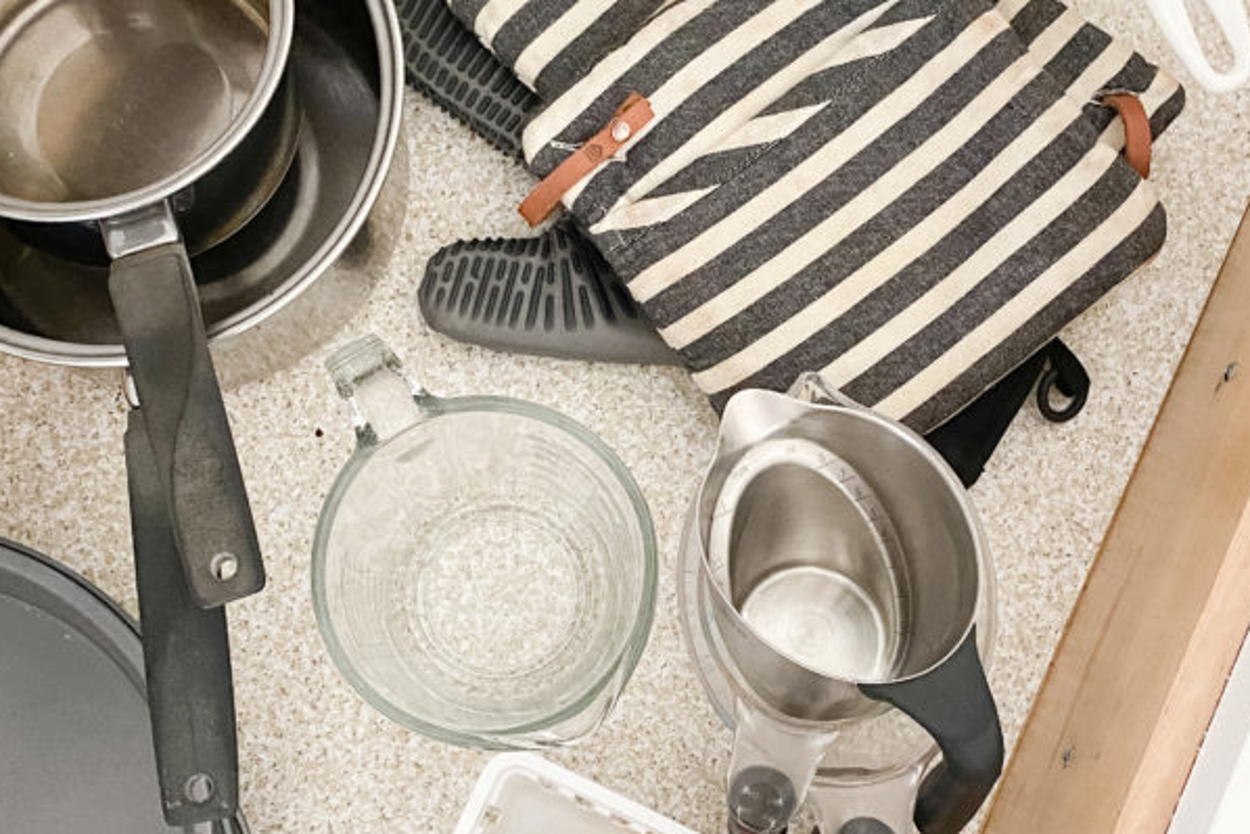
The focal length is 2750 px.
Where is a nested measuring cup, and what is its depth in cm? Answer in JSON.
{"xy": [477, 563], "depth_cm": 103.8}
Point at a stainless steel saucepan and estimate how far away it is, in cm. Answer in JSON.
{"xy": [103, 99], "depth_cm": 101.4}
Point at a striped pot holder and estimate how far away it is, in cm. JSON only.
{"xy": [814, 101], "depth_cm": 102.3}
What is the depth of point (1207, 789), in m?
0.940
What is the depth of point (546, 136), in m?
1.024
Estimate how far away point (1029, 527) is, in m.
1.037
